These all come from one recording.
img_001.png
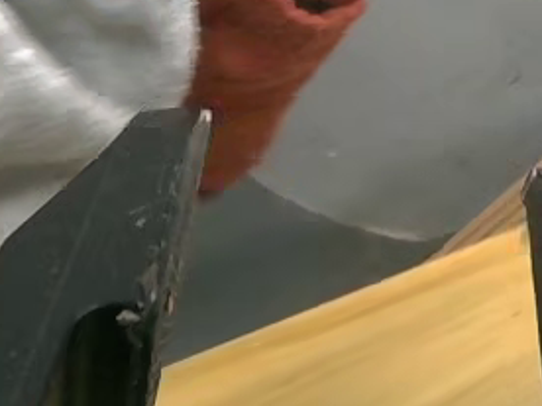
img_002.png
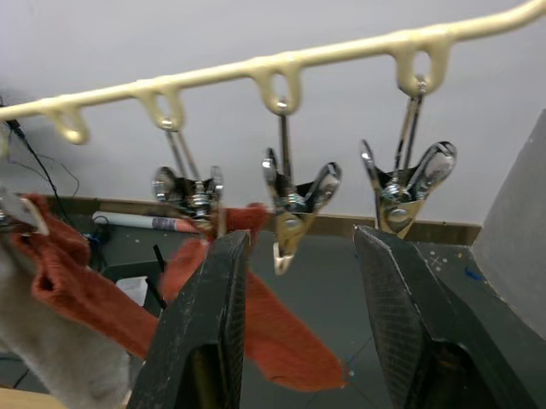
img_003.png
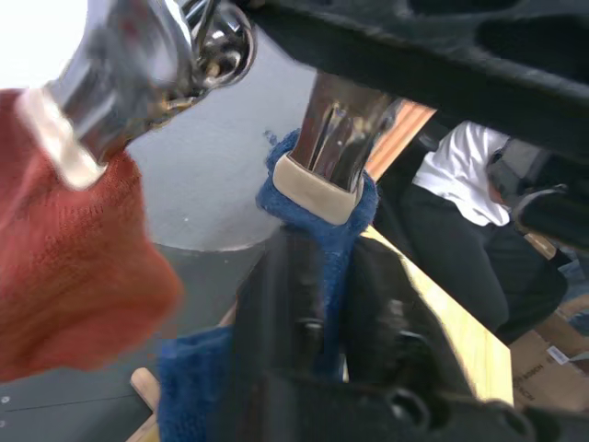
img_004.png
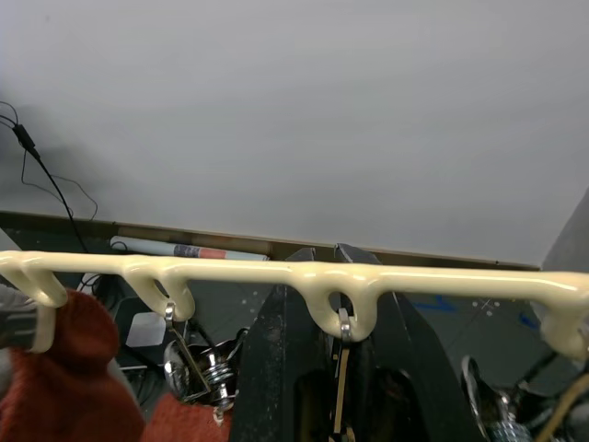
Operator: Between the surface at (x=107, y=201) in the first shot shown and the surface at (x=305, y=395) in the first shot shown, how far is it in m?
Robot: 0.283 meters.
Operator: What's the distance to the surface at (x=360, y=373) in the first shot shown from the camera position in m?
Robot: 0.361 meters.
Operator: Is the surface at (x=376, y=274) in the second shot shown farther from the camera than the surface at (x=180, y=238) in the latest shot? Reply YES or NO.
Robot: NO.
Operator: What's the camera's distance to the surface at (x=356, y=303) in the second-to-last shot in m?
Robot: 0.072 meters.
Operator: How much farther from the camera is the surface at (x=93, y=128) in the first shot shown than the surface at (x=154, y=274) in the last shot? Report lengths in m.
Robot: 0.089 meters.
